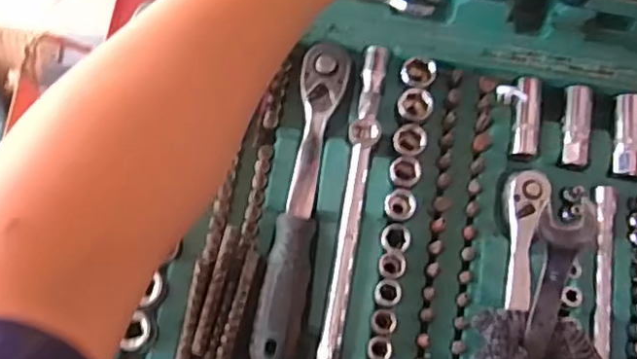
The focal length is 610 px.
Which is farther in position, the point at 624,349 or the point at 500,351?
the point at 624,349

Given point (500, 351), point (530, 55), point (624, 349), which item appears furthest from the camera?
point (530, 55)

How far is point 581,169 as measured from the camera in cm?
47.7

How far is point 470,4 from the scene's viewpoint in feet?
1.551

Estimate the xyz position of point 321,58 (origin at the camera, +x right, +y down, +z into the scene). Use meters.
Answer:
(0.002, -0.095, 0.484)

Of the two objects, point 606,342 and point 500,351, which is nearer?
point 500,351

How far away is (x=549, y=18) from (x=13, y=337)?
43.9cm

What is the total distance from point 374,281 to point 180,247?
0.476ft

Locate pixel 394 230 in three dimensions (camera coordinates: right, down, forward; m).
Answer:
(0.054, 0.036, 0.452)

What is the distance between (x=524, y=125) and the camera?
484mm

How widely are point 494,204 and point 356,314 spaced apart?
13.1 cm

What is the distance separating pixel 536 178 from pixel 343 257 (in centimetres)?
15.2

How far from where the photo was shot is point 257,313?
1.419 ft

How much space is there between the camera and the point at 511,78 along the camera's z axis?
0.493 metres

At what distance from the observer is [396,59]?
491 millimetres

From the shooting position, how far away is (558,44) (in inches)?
19.20

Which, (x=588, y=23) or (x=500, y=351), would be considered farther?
(x=588, y=23)

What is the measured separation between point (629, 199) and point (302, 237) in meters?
0.242

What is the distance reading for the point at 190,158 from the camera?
26.8 cm

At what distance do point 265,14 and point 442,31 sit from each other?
0.786 ft

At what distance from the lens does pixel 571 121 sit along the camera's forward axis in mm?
491

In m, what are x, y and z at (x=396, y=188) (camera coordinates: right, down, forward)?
(0.056, 0.006, 0.459)

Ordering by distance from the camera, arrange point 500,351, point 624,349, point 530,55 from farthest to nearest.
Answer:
point 530,55 → point 624,349 → point 500,351
